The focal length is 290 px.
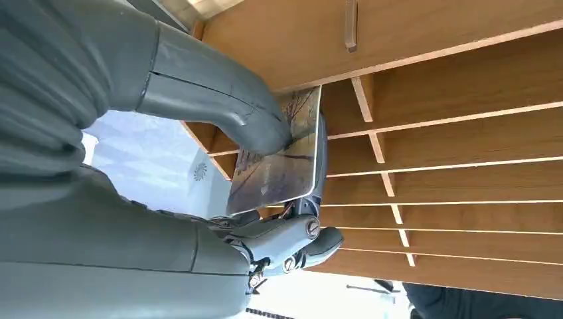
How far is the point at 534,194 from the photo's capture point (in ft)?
0.439

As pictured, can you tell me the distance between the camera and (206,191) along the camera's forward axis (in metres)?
1.323

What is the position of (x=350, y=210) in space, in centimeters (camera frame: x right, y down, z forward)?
(4.9, 3.5, 20.6)

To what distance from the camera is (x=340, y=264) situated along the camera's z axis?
244 mm

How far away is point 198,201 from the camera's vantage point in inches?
52.44

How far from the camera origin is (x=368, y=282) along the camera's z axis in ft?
16.849

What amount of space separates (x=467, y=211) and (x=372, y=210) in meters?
0.056

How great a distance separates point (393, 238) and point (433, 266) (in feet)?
0.125

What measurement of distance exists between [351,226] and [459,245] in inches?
2.70

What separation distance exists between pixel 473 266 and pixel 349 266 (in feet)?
0.291

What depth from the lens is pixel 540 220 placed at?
0.151 metres

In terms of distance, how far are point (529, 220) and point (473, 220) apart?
0.026 m

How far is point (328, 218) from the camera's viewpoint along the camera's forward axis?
213mm

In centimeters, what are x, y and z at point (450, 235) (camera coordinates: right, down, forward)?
(11.2, 4.9, 19.0)

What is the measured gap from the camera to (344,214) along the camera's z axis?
20.7 centimetres

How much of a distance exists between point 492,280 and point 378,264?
0.243ft

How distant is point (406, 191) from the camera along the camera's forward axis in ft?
0.537

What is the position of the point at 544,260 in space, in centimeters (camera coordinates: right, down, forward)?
(14.9, 5.6, 16.2)
